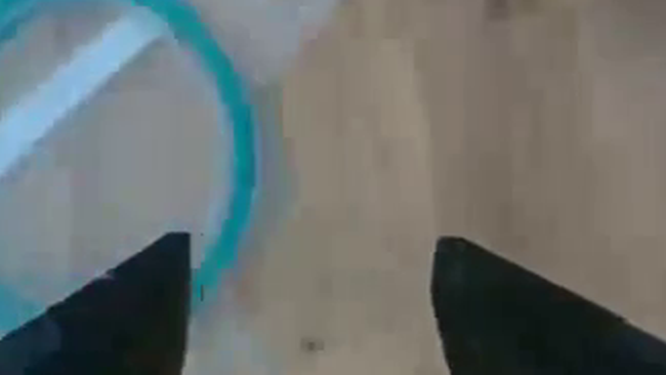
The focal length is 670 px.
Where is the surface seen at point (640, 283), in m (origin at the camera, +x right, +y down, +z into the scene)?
(0.068, 0.021, 0.159)

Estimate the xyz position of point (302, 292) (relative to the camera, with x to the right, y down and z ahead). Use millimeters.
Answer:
(-8, 27, 173)

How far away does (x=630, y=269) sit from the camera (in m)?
0.16

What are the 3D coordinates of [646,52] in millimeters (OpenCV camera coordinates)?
(70, -31, 156)

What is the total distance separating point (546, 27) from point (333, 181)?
0.205 feet

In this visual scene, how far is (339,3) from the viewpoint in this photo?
168mm

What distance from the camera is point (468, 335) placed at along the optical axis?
0.308 feet

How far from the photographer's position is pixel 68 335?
0.223ft

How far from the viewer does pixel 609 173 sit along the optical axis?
159mm

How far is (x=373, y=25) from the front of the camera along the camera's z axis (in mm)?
167

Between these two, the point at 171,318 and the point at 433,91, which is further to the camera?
the point at 433,91

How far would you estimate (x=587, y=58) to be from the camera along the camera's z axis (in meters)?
0.16

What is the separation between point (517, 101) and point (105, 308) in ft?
0.38

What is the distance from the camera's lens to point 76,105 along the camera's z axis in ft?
0.59

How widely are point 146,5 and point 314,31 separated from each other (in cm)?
4.8

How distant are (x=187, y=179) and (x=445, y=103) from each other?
7.0 centimetres

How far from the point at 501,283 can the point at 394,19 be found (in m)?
0.10

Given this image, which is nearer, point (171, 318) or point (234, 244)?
point (171, 318)

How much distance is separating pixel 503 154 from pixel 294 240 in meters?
0.06

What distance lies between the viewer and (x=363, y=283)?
0.17m

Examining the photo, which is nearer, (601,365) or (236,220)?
(601,365)
